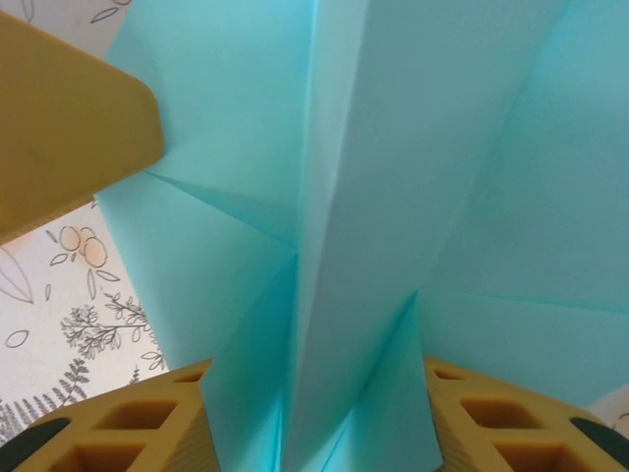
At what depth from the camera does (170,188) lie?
0.361 ft

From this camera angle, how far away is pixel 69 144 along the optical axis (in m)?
0.063

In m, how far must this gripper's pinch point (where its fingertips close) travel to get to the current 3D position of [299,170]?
0.051

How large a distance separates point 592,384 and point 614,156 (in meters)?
0.050

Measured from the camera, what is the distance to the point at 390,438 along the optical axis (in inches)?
2.95

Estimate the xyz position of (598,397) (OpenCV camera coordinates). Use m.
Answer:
(0.064, 0.037, 0.086)

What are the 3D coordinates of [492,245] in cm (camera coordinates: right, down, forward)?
(4.1, 0.2, 8.8)

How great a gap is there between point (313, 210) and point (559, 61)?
0.061 m

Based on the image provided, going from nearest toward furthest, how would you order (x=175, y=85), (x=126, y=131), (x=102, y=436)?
(x=102, y=436), (x=126, y=131), (x=175, y=85)

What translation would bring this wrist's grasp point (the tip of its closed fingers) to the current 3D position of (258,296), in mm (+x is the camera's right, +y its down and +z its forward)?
(-16, -17, 12)

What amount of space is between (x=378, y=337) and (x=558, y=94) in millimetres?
64

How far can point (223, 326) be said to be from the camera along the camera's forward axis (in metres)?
0.111

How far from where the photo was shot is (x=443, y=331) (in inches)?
3.66

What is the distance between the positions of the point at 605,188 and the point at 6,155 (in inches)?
4.24

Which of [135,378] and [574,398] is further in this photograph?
[135,378]

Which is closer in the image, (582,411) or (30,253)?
(582,411)

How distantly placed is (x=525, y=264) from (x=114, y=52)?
0.123 metres

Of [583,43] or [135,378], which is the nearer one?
[583,43]

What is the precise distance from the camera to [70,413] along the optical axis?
66mm

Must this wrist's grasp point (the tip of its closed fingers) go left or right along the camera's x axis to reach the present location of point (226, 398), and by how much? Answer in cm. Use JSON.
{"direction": "left", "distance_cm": 2.1}

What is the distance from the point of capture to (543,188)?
84mm

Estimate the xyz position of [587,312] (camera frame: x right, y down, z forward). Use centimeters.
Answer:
(6.0, 1.7, 8.4)

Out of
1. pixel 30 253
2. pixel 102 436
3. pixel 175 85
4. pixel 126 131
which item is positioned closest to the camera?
pixel 102 436

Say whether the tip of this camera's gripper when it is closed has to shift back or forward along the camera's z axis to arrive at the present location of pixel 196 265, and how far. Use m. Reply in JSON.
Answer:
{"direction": "forward", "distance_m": 0.017}

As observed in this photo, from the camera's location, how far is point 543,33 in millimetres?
78

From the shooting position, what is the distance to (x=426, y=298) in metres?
0.093

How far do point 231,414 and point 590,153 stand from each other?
0.094 metres
